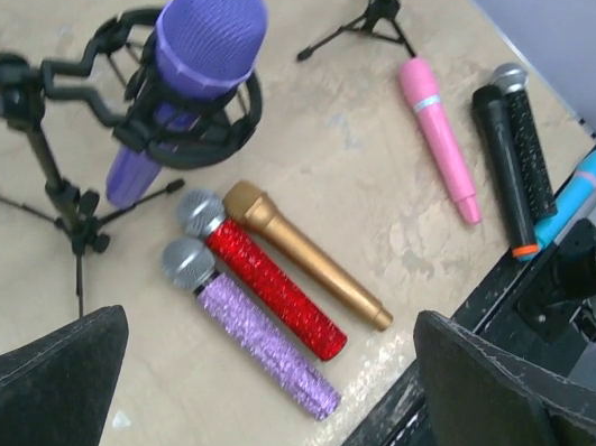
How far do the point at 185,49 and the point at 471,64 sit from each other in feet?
2.07

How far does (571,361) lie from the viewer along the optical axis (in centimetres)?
62.9

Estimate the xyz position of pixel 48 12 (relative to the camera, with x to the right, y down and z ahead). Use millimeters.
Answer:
(-290, -245, 563)

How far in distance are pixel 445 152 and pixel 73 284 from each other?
0.47m

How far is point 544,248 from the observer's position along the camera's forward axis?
667 mm

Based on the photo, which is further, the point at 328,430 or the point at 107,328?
the point at 328,430

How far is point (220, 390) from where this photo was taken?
49.6 centimetres

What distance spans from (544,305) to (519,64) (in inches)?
13.62

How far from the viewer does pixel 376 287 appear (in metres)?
0.58

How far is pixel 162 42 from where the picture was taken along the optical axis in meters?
0.22

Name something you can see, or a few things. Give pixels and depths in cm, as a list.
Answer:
- blue microphone (577,195): 70.7 cm

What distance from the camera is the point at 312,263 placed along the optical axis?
0.54 meters

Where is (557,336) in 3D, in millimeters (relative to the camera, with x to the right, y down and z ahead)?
(340, 150, 631)

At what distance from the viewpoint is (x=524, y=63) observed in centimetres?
79.4

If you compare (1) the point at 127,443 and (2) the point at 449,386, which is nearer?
(2) the point at 449,386

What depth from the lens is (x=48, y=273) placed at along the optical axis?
1.576 ft

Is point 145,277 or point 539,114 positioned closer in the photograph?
point 145,277

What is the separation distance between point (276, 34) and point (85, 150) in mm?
294
